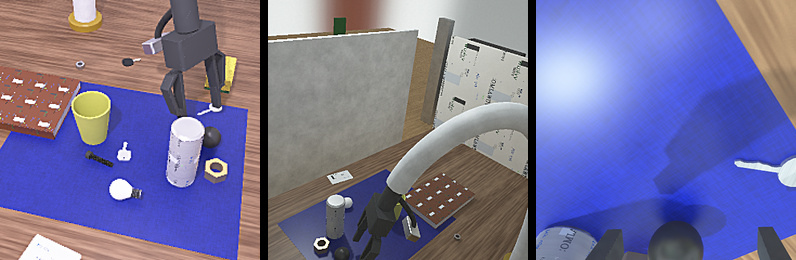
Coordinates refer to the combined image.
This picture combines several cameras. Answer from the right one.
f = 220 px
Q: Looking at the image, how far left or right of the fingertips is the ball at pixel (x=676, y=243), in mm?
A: left by 11 millimeters
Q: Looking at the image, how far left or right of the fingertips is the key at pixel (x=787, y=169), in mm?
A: right by 67 millimeters
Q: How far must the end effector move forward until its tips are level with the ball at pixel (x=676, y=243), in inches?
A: 0.6 inches
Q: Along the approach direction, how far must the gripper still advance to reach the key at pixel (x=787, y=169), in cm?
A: 2.6 centimeters
